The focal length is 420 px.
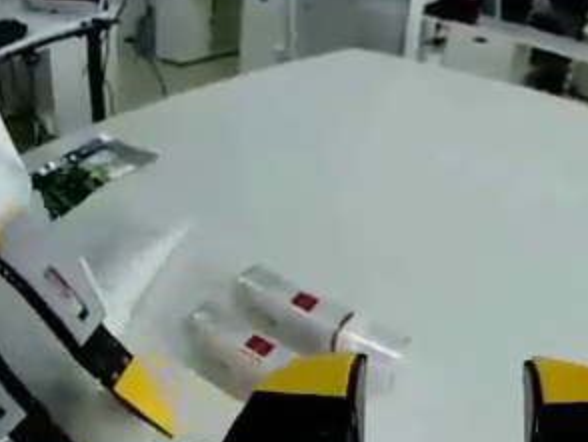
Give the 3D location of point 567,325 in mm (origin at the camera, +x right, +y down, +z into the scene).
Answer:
(203, 89, 273)

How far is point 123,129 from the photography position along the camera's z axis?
1.836 feet

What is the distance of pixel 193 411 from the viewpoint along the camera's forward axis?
23.1 cm

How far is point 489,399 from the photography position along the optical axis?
23.0 cm

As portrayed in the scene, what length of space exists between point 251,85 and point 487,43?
185.9cm

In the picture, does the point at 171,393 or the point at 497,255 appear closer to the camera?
the point at 171,393

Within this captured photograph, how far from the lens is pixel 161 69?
3388 mm

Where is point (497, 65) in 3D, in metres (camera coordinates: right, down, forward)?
(1.105, -0.875, 2.047)

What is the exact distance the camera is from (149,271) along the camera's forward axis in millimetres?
314

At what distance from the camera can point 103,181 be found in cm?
43.7

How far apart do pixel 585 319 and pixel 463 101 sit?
591 millimetres

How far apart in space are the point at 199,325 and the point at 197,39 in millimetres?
3639

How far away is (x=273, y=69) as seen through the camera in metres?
0.855

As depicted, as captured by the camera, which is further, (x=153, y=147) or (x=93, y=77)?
(x=93, y=77)

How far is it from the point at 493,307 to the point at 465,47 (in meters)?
2.208

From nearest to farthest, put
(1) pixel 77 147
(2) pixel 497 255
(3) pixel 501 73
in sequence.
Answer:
(2) pixel 497 255 < (1) pixel 77 147 < (3) pixel 501 73

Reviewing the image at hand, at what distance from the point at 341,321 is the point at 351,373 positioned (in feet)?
0.511

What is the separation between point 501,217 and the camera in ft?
1.339

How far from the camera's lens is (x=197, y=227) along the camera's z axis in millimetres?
384

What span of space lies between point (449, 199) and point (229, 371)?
0.307 m

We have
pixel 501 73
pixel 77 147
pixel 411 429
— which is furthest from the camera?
pixel 501 73

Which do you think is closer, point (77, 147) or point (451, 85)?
point (77, 147)

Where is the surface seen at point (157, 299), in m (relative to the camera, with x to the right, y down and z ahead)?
(-0.106, 0.059, 0.306)
